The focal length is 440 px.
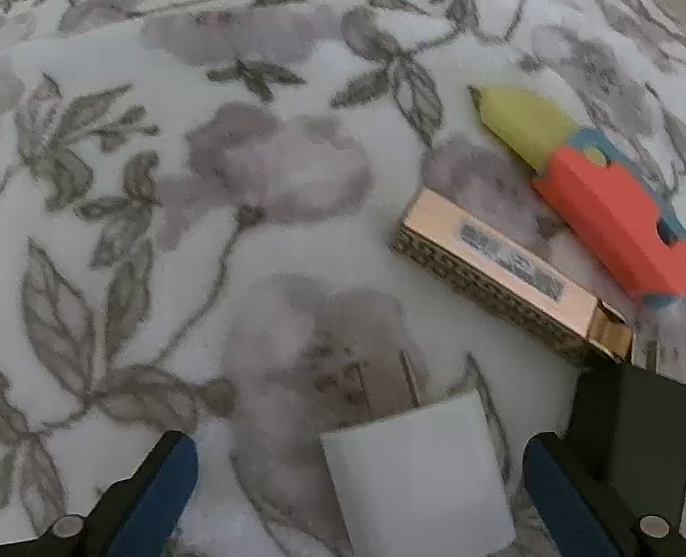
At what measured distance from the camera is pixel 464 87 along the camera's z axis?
158 mm

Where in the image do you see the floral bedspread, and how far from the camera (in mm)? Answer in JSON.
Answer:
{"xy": [75, 185], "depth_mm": 135}

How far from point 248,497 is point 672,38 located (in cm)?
34.8

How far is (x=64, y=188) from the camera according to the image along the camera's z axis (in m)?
0.135

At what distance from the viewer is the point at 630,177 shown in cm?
13.2

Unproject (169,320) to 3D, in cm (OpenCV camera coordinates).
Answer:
(-5.3, 1.2, 12.4)

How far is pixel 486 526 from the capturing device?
0.295 feet

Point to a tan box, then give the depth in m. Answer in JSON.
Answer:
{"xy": [507, 274], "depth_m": 0.116}

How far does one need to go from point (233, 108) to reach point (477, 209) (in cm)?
9.4

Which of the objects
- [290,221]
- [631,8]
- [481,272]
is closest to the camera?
[481,272]

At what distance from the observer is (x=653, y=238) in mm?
123

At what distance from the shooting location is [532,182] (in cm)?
14.5

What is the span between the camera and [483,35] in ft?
0.514

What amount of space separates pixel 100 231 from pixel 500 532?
0.151 m

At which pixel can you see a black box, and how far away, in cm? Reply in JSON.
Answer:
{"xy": [631, 426], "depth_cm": 9.9}

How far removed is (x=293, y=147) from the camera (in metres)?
0.144

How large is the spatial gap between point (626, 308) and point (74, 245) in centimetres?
19.8

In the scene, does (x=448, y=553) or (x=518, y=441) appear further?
(x=518, y=441)

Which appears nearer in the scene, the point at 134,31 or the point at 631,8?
the point at 134,31

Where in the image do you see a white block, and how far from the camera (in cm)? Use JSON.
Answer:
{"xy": [419, 497], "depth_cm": 9.1}

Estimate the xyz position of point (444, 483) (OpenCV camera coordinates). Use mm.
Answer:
(24, 48, 93)
